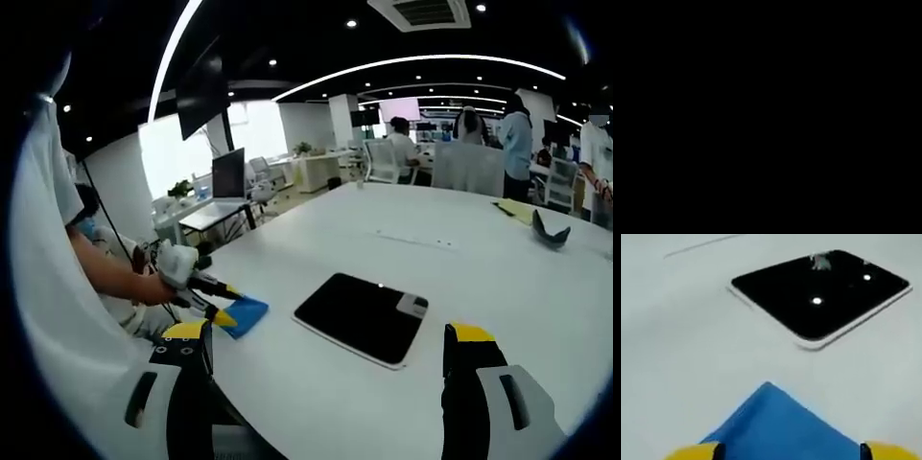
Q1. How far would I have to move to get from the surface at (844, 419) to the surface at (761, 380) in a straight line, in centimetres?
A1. ~7.3 centimetres

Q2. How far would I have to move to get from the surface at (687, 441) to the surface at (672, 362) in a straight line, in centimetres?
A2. ~8.3 centimetres

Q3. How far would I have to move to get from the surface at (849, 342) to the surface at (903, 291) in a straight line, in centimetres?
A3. ~15.1 centimetres

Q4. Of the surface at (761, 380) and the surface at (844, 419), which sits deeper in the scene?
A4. the surface at (761, 380)

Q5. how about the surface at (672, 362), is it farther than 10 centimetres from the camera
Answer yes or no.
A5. yes

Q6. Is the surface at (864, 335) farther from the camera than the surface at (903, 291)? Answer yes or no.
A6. no

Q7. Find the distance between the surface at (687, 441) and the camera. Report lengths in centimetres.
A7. ~14.9 centimetres

